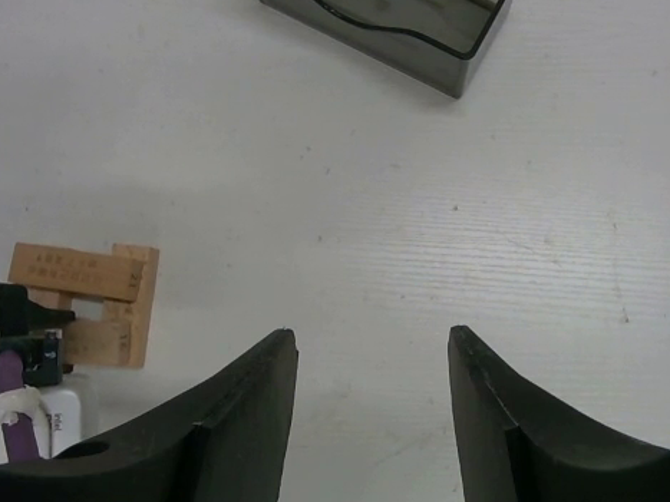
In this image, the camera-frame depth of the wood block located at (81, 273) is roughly 33.2 cm.
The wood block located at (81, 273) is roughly 2.5 cm across.
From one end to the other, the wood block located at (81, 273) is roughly 7.7 cm.
